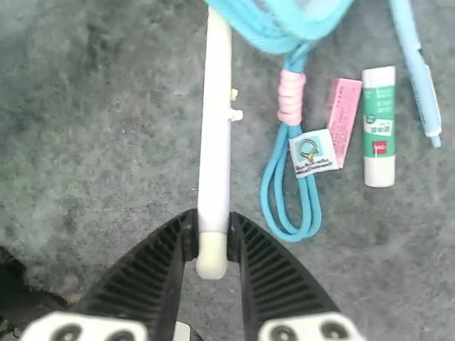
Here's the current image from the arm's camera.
Tell me if the pink eraser near (343,121) would slide into a 3.2 cm opening without touching the sides. (Y/N)
Y.
How far off is the light blue pen near (414,64) from the white pen near (215,128)?
Approx. 16.1 cm.
Looking at this photo, what's the depth of the white pen near (215,128)?
Approx. 13.9 cm.
longest dimension the pink eraser near (343,121)
Approx. 4.7 cm.
